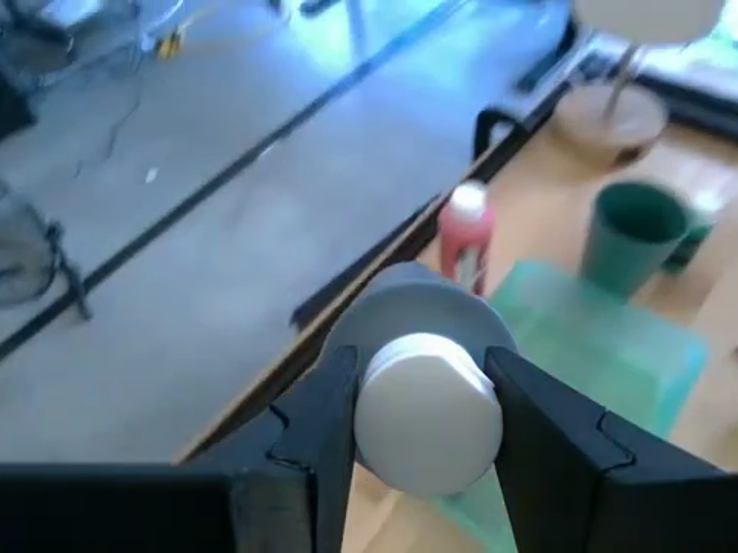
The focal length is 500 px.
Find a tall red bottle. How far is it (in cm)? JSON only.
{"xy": [465, 215], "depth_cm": 44.2}
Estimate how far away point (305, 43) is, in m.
2.547
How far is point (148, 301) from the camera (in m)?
1.658
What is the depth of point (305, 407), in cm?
7.5
